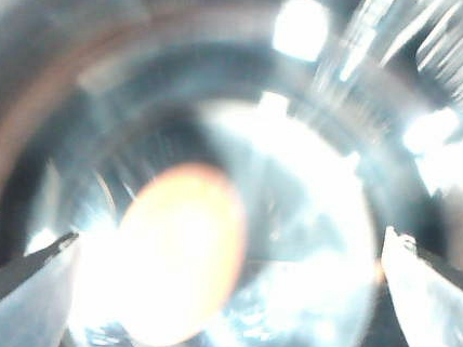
the egg near (179, 255) lateral offset from the fingertips	Left: 2.9 cm.
remaining end effector advance to the egg near (179, 255)	8.0 cm.
